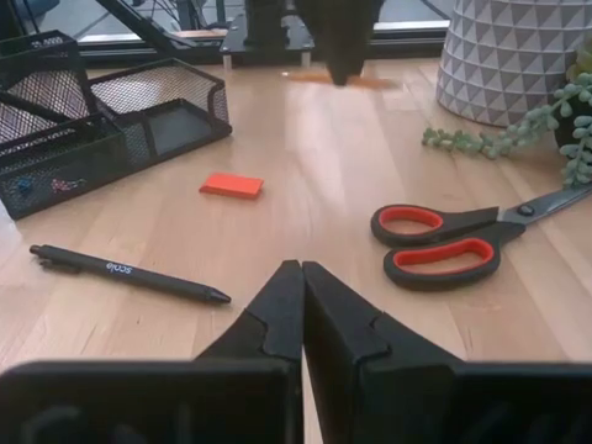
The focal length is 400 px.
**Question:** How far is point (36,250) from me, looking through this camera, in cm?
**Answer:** 25.2

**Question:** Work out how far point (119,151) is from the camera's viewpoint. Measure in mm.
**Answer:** 319

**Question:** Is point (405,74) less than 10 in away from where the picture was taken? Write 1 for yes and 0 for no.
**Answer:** 0

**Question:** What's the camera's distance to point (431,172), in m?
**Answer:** 0.338

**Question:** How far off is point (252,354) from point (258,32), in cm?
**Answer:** 55.7

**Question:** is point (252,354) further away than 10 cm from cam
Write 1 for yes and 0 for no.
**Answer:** 0

